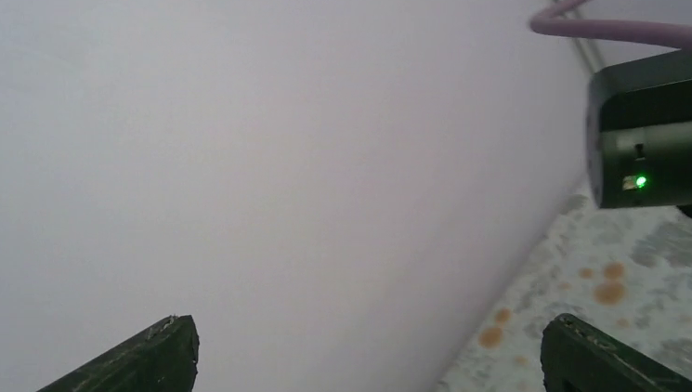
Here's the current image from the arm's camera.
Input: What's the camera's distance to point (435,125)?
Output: around 61.6 centimetres
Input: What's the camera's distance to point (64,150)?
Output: around 41.5 centimetres
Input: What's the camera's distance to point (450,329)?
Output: around 63.6 centimetres
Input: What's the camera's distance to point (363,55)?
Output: around 56.2 centimetres
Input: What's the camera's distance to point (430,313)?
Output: around 61.9 centimetres
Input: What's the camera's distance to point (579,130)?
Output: around 76.4 centimetres
